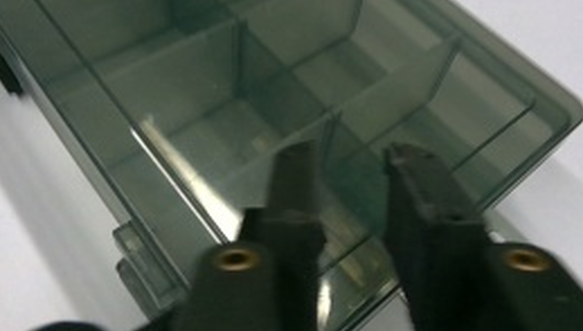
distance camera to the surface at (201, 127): 7 inches
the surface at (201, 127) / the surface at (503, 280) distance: 6 inches
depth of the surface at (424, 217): 3 inches
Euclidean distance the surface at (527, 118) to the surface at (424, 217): 4 inches
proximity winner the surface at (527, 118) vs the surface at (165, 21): the surface at (527, 118)
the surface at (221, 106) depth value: 8 inches
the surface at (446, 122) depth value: 8 inches
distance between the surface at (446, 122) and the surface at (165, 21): 5 inches
